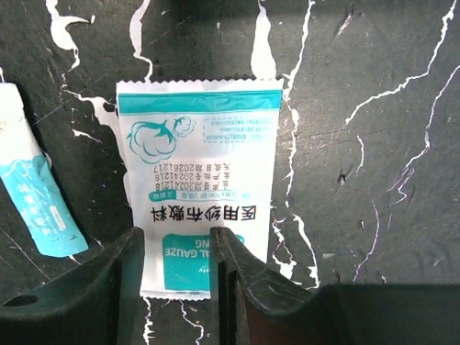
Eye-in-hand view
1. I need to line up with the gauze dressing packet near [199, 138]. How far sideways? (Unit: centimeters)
Right by 1.0 cm
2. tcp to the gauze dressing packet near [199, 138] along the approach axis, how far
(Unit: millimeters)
Approximately 19 mm
